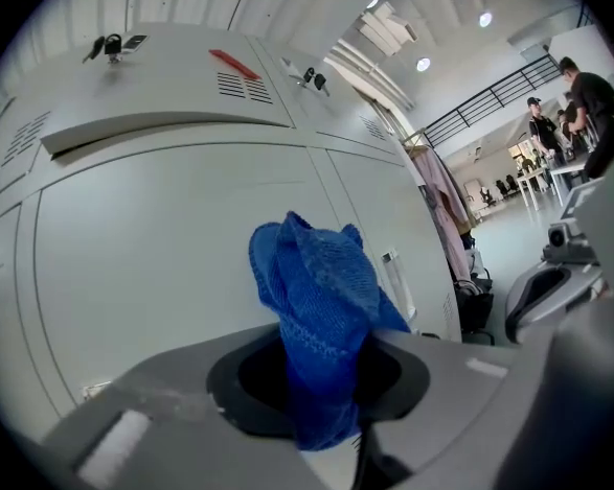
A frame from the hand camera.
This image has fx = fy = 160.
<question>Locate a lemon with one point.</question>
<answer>lemon not visible</answer>
<question>2 inches — is the cloth at pixel (321, 304) closer than that to the camera? Return a boolean.</question>
<answer>false</answer>
